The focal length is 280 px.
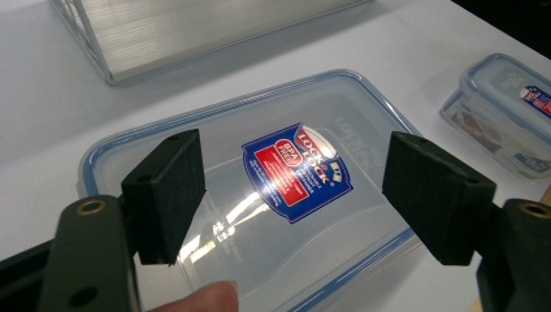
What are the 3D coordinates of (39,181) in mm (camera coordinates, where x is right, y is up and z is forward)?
(-166, -18, 196)

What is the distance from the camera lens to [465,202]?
0.07 m

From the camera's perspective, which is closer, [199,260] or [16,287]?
[16,287]

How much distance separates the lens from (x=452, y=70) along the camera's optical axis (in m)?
0.37

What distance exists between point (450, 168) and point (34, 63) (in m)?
0.33

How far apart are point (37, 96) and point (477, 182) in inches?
11.92

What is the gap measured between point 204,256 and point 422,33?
420mm

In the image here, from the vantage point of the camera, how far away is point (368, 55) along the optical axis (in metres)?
0.35

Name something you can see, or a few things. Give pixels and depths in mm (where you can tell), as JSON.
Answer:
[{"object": "small container", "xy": [507, 105], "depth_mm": 255}, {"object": "lid", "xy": [280, 124]}]

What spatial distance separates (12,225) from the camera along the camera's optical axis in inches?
7.01

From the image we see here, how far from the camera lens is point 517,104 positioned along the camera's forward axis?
258 mm

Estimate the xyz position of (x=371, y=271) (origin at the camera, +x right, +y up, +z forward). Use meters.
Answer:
(0.068, -0.082, 0.202)

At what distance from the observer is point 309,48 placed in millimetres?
336

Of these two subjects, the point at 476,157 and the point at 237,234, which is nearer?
the point at 237,234

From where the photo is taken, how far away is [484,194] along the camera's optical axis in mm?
73

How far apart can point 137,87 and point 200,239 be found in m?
0.15

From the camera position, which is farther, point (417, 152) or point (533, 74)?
point (533, 74)

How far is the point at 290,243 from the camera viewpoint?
20.3 centimetres
